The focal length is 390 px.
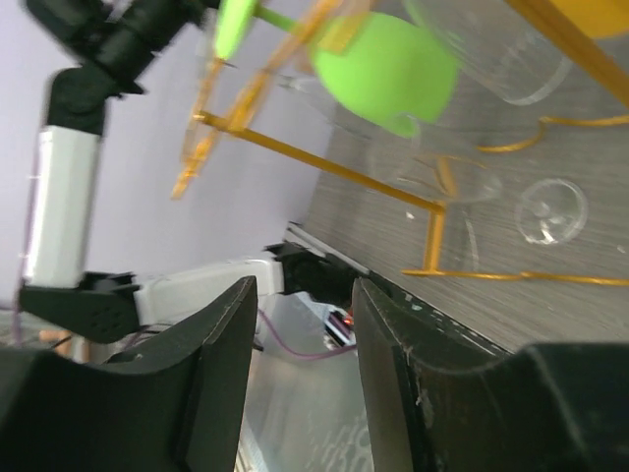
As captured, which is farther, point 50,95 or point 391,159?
point 50,95

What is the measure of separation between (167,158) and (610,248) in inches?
28.09

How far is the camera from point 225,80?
76.6 cm

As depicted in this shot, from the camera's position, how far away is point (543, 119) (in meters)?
0.409

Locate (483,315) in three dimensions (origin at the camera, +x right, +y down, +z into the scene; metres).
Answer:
(0.193, 0.083, 0.427)

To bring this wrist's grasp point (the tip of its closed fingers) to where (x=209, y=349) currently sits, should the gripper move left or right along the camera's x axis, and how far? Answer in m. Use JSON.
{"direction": "left", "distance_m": 0.019}

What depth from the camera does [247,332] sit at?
5.02 inches

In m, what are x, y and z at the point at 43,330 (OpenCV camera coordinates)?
(-0.375, 0.128, 0.539)

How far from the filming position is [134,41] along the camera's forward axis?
41.8 centimetres

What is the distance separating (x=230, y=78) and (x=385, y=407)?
0.791 meters

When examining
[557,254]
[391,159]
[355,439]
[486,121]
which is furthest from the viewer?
[355,439]

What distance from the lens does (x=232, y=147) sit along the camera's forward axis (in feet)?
2.656

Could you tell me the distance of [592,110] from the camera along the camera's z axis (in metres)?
0.369

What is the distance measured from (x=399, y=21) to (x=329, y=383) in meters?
0.548

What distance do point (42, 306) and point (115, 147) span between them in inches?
15.50

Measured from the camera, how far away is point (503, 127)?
1.483 ft

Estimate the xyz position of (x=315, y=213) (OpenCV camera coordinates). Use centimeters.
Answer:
(1.4, -5.6, 81.1)

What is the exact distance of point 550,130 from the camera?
401 mm

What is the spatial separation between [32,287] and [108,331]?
0.093 meters

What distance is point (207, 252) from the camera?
0.849 meters

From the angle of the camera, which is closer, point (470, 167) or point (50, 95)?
point (470, 167)

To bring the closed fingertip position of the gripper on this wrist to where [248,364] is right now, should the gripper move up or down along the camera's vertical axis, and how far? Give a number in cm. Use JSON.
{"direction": "down", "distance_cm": 2.3}

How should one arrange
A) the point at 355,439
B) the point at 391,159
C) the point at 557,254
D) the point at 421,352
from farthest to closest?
the point at 355,439, the point at 557,254, the point at 391,159, the point at 421,352

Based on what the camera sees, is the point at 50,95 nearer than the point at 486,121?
Yes

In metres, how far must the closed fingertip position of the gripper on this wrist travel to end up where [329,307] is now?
0.559

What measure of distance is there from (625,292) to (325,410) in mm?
469

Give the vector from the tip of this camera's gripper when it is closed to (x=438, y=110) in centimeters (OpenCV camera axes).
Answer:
(10.4, -12.0, 15.4)
